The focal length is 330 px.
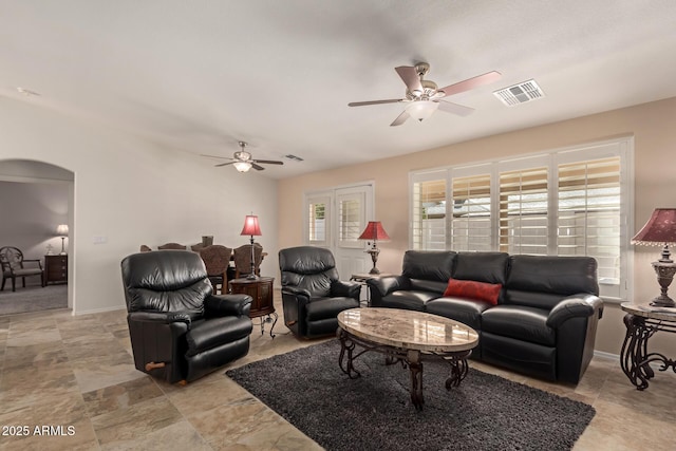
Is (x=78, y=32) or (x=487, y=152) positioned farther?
(x=487, y=152)

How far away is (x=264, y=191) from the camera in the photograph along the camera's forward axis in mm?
7812

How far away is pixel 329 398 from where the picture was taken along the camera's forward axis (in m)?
2.53

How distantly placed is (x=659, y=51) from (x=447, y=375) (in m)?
3.08

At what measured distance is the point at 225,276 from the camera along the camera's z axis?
5680mm

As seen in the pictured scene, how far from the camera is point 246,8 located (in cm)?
239

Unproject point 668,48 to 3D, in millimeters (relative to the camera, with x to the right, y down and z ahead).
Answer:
(2461, -1323, 2439)

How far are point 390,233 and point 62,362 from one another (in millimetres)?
4475

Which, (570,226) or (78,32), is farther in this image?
(570,226)

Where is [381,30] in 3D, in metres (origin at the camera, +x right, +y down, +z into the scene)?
(0.33, -1.47, 2.46)

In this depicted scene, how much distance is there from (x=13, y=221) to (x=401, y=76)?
1012 cm

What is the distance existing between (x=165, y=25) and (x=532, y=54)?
9.83 ft

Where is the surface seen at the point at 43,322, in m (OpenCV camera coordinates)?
(-4.37, 1.44, 4.86)

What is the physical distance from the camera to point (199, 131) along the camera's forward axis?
5320mm

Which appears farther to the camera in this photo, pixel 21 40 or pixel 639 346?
pixel 21 40

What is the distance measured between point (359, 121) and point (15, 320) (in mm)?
5904

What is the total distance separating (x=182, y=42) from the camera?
2.91 meters

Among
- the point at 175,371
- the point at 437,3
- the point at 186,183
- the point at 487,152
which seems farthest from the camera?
the point at 186,183

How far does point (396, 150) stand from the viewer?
5266 millimetres

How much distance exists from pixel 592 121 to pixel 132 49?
4799 millimetres

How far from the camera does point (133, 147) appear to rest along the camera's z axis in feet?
19.6

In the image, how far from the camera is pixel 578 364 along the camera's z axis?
2689 mm

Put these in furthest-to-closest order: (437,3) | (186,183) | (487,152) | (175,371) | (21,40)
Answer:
(186,183)
(487,152)
(21,40)
(175,371)
(437,3)
